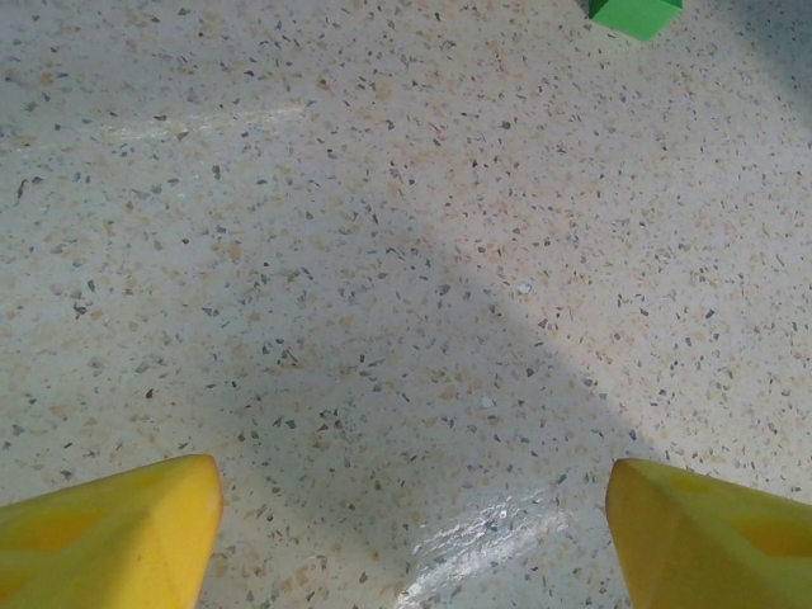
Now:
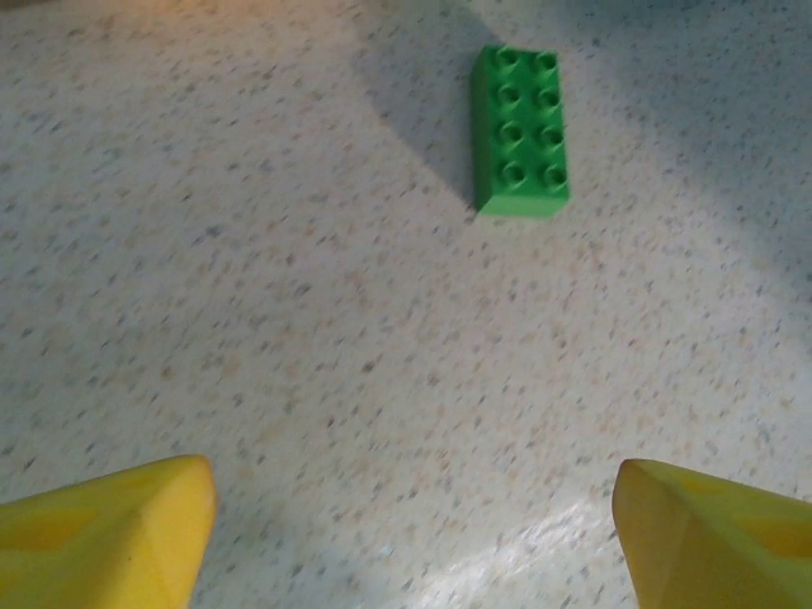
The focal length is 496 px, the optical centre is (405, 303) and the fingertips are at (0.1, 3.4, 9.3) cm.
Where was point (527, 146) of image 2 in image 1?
out of view
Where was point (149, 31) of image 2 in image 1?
out of view
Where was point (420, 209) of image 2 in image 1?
[548, 6]
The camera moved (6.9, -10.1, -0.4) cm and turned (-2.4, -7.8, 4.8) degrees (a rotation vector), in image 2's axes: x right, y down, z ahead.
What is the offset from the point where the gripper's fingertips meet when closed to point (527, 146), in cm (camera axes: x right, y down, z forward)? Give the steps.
In image 1: out of view, so can't triangulate
Depth by eye ≈ 18.5 cm
Right of the camera = (x − centre x) × depth ÷ focal length = (527 − 405) × 18.5 ÷ 496 = 4.6 cm
Down from the camera = (y − centre y) × depth ÷ focal length = (146 − 303) × 18.5 ÷ 496 = -5.9 cm
Offset = (right, down, depth) − fingertips = (4.6, -5.9, 18.5) − (0.1, 3.4, 9.3) = (4.5, -9.3, 9.2) cm
Is that point where the fingertips would close? no
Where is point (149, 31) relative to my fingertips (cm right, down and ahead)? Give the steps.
In image 1: out of view, so can't triangulate
Depth by eye ≈ 18.9 cm
Right of the camera ≈ -9.9 cm
Down from the camera ≈ -10.6 cm
Offset = (right, down, depth) − fingertips = (-9.9, -10.6, 18.9) − (0.1, 3.4, 9.3) = (-10.0, -14.0, 9.6) cm
Is that point where the fingertips would close? no
